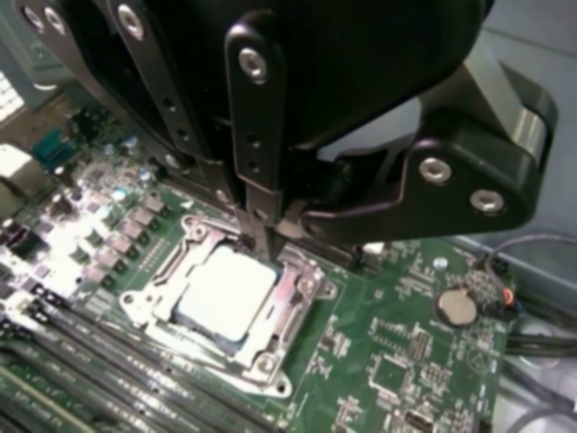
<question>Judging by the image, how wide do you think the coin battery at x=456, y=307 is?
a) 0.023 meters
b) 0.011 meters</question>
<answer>a) 0.023 meters</answer>
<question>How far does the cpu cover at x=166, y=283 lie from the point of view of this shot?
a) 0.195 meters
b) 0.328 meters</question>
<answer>a) 0.195 meters</answer>
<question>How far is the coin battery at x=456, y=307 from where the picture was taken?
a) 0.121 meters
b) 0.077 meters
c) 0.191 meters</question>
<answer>c) 0.191 meters</answer>
